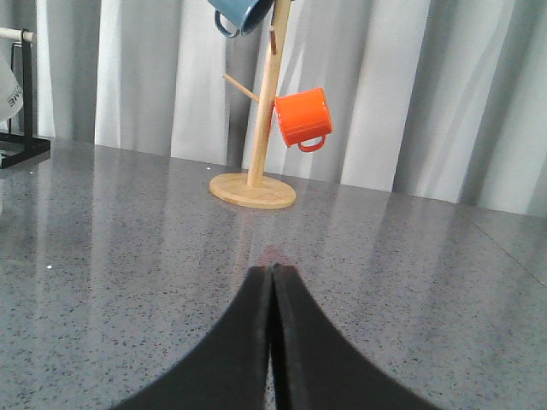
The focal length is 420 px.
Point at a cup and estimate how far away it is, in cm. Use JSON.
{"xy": [302, 111], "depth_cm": 56.7}
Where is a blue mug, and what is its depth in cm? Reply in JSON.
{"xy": [245, 14], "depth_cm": 53.0}
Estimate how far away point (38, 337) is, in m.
0.282
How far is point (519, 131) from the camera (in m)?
0.725
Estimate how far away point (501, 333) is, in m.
0.374
